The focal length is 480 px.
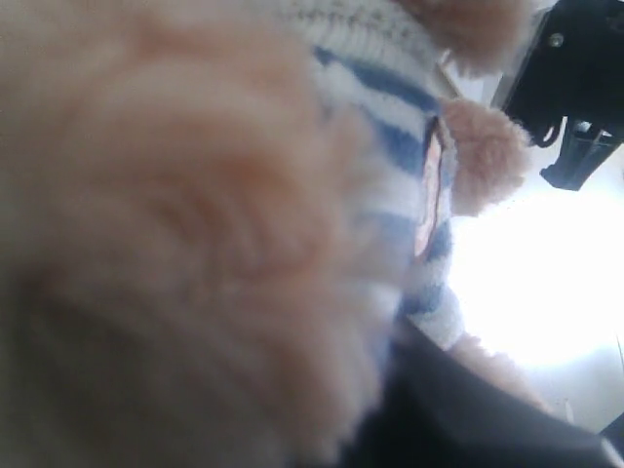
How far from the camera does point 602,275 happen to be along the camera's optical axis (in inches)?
32.22

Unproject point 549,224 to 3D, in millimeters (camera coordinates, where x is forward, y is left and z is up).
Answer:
(679, -336, -17)

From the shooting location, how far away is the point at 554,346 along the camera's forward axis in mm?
579

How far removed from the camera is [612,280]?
868 mm

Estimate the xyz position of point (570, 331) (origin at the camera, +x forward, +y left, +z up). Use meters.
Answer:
(0.636, -0.342, -0.157)

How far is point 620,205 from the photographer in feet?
3.57

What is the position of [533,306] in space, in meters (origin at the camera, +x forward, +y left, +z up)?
(0.563, -0.260, -0.110)

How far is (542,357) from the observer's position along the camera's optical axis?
0.55 metres

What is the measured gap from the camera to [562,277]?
0.66 metres

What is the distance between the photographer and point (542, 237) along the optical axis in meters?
0.64

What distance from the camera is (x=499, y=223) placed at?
54.5cm

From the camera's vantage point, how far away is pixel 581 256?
75.7 cm
